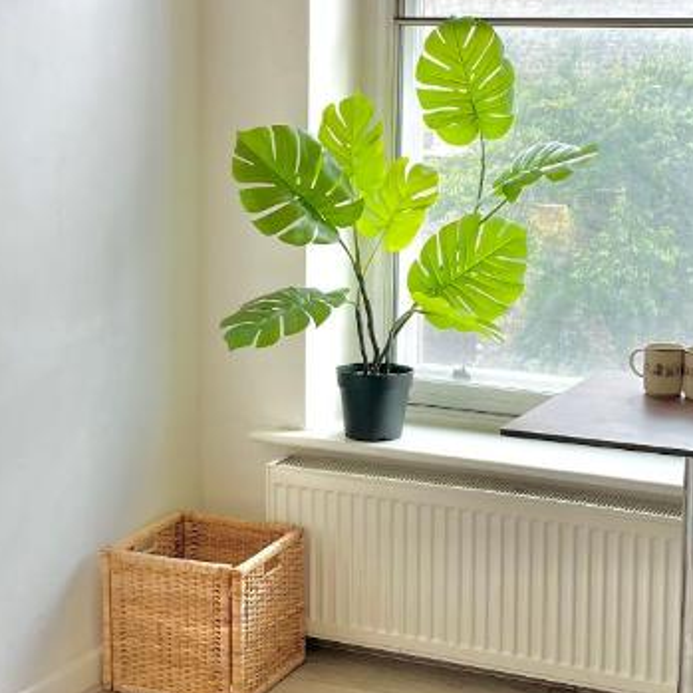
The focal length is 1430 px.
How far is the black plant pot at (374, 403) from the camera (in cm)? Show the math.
Edge pixels: (375, 364), (375, 443)
True size ≈ 20.0 cm
Size in the image = 443 − 364 = 79 px
Depth = focal length × true size / size in the image = 1430 × 20.0 / 79 = 362.0 cm
